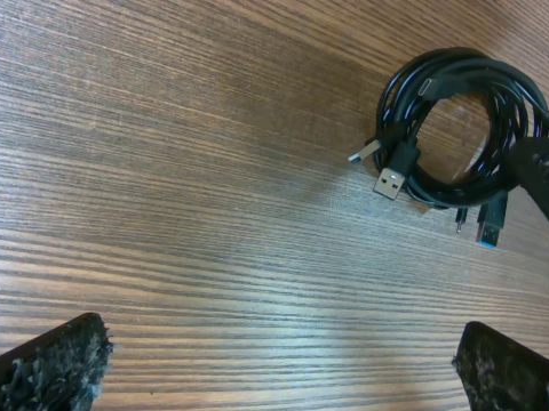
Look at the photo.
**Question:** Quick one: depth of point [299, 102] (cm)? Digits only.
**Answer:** 18.7

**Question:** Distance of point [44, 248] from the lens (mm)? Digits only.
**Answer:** 172

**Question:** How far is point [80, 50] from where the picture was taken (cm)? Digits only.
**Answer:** 14.8

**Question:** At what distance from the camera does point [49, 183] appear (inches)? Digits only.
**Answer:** 6.4

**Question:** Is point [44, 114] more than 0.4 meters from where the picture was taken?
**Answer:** No.

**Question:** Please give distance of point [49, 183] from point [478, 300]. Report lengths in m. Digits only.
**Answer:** 0.323

